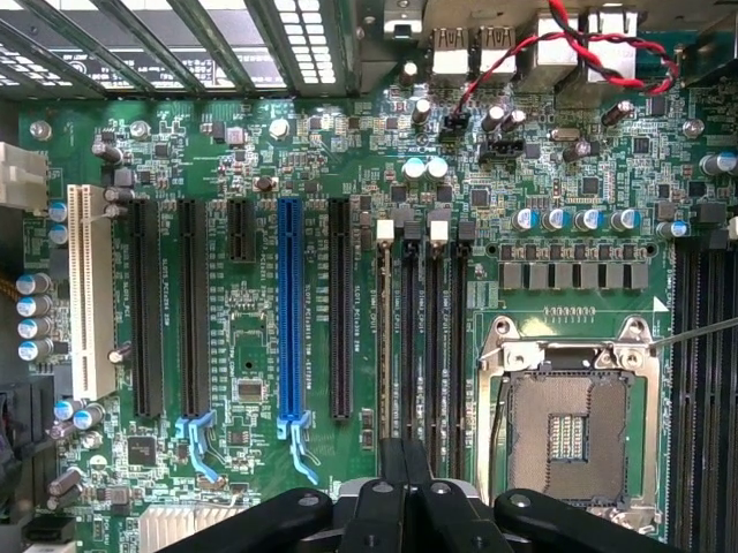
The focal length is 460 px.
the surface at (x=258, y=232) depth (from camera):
19 cm
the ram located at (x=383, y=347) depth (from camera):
19 cm
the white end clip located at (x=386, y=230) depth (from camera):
17 cm
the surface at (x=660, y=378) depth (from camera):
19 cm
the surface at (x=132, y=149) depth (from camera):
19 cm
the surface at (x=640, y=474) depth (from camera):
19 cm
